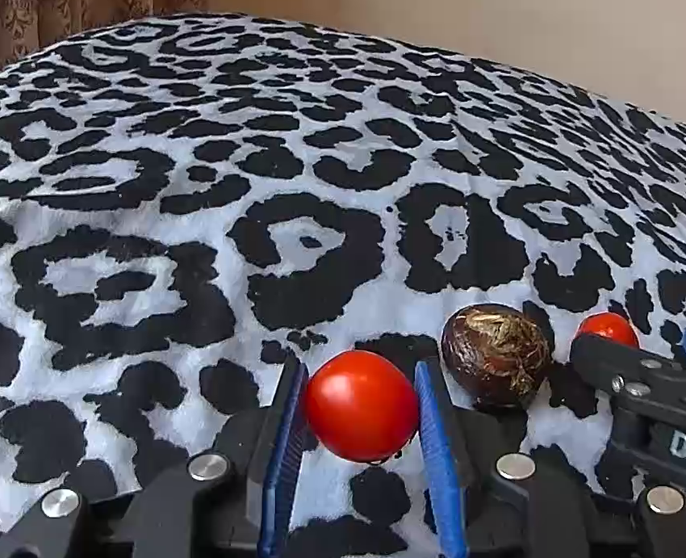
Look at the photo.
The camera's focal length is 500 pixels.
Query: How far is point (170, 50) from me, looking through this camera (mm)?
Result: Roughly 362mm
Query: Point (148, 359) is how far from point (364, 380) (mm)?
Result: Roughly 91mm
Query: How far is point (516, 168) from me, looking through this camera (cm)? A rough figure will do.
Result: Roughly 30cm
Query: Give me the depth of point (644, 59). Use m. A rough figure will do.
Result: Roughly 0.96m
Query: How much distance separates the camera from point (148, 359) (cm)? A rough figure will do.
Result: Roughly 17cm
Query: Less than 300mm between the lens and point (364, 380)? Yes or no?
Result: Yes
